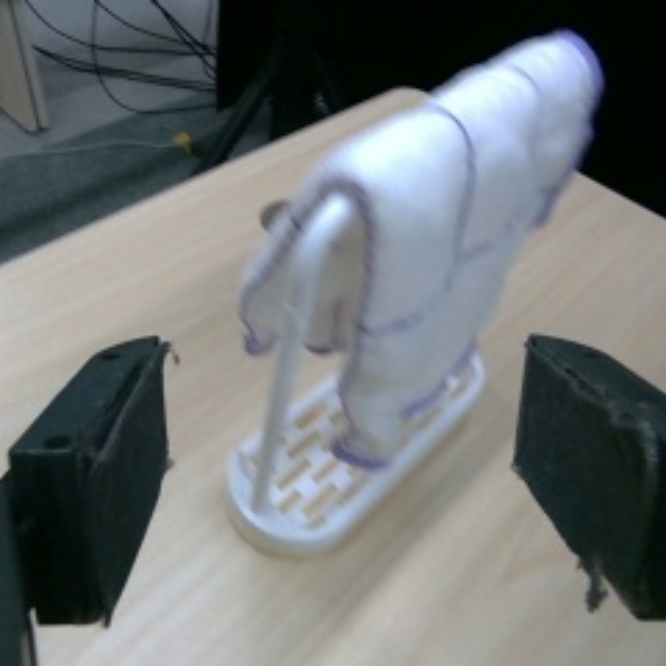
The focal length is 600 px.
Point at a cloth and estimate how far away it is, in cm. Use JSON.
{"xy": [450, 178], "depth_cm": 16.7}
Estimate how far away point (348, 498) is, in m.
0.286
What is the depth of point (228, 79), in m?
1.428
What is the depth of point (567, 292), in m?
0.426
